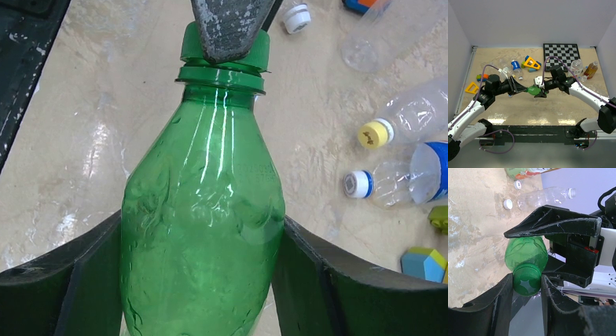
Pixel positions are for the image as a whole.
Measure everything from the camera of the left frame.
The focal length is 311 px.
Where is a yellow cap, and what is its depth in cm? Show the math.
Pixel: (375, 134)
Endpoints: (363, 125), (382, 145)
Apparent size = √((382 - 363)² + (145 - 125)²) = 28 px
Actual size ≈ 2.9 cm
Distance = focal length · actual size / apparent size = 311 · 2.9 / 28 = 32.2 cm
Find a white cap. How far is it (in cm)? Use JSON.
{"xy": [355, 183], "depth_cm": 33.0}
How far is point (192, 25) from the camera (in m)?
0.100
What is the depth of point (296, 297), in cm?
9.8
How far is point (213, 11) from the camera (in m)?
0.087
